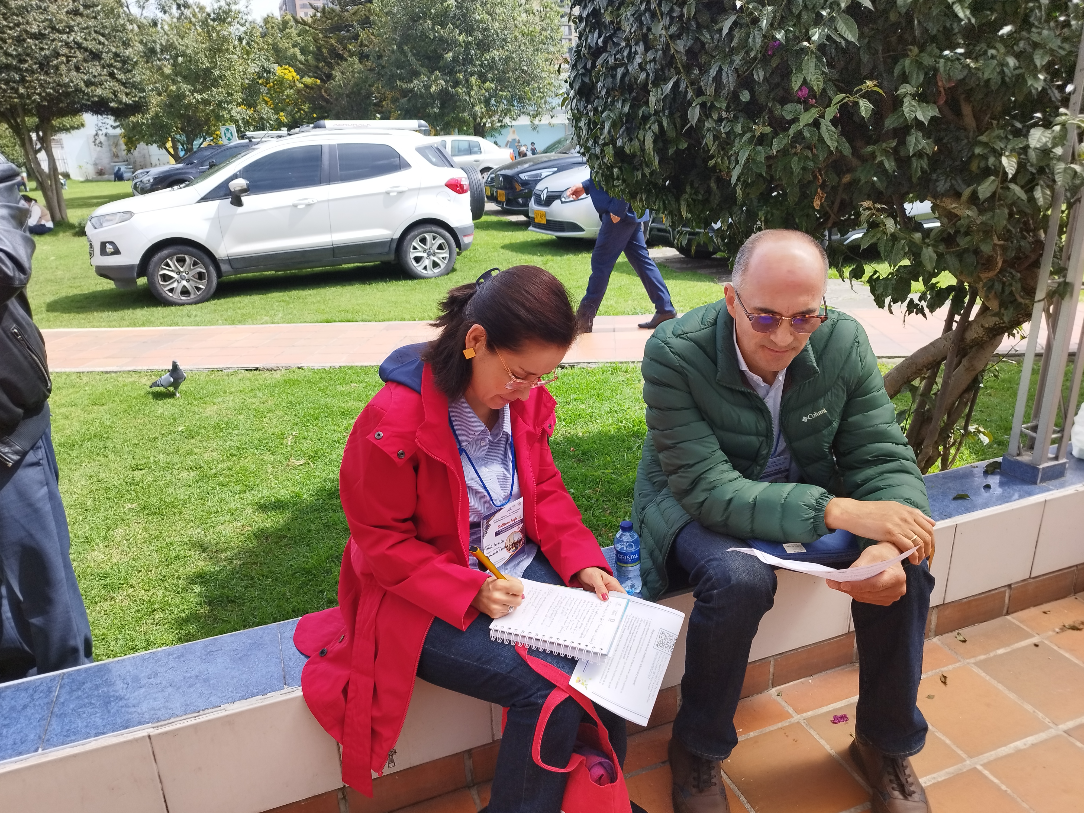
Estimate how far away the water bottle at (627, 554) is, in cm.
177.7
